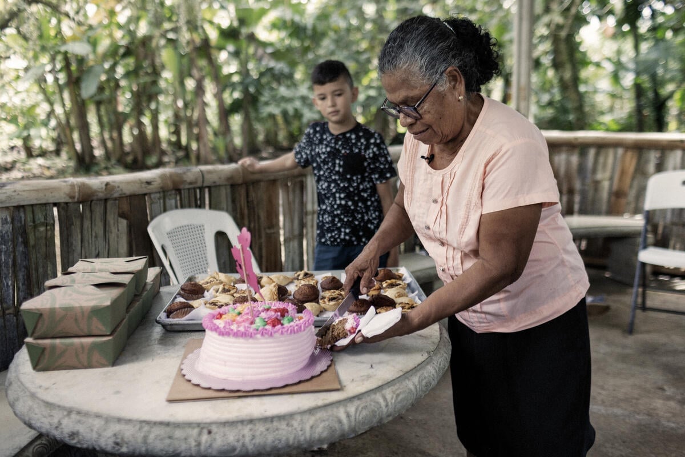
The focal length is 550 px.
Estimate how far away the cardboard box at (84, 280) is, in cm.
150.2
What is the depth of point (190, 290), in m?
1.833
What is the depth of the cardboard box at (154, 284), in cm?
191.8
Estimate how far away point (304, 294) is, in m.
1.795
